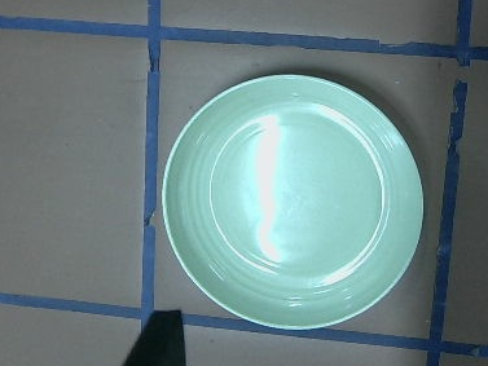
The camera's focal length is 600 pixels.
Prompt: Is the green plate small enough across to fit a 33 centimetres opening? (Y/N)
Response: Y

